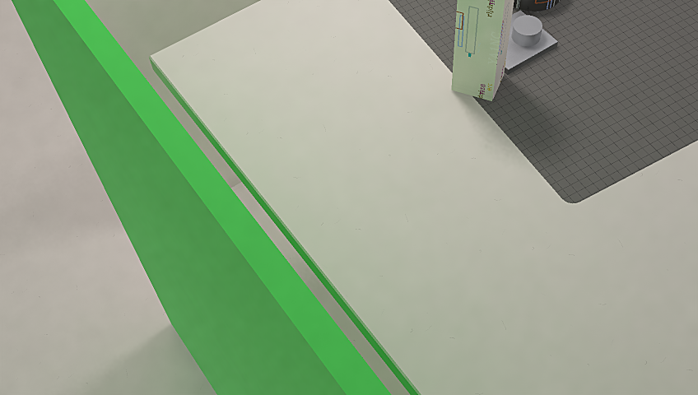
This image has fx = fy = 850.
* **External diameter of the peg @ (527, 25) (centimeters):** 3.8
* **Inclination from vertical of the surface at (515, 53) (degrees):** 90
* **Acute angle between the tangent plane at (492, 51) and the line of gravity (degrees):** 0
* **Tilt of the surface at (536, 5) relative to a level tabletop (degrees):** 90
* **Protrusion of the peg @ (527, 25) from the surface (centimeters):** 2.0
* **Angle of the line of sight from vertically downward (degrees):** 35
